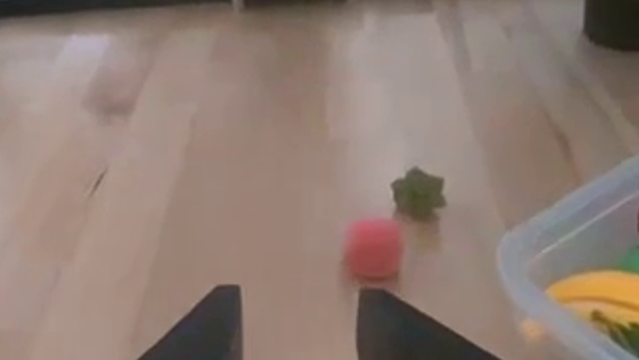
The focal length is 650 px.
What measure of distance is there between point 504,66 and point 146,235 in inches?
11.67

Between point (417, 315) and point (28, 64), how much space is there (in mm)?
545

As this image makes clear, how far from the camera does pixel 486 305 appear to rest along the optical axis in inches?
12.27

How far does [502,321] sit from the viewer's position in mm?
304

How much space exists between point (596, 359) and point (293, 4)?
0.465 metres

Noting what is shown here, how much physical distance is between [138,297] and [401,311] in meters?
0.250

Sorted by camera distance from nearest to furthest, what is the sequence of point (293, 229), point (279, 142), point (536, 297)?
point (536, 297), point (293, 229), point (279, 142)

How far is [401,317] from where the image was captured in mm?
93

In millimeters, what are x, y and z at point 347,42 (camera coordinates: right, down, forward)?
(21, -113, 550)

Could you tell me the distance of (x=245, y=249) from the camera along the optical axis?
34.8 centimetres

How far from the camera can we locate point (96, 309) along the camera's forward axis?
12.35 inches

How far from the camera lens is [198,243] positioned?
35.2 cm

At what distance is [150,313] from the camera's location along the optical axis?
0.311 m

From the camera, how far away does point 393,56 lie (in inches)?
20.56

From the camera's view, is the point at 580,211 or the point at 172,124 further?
the point at 172,124

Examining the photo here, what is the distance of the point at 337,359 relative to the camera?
28.7 cm

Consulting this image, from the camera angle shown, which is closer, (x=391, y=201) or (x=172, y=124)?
(x=391, y=201)

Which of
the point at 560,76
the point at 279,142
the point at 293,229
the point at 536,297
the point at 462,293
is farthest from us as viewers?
the point at 560,76

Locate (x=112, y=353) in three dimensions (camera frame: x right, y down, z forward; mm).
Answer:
(-98, 82, 290)

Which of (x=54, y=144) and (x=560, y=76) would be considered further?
(x=560, y=76)

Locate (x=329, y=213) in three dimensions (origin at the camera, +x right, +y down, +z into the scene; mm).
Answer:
(4, 20, 369)

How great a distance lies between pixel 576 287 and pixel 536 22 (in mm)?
336

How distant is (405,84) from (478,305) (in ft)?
0.713
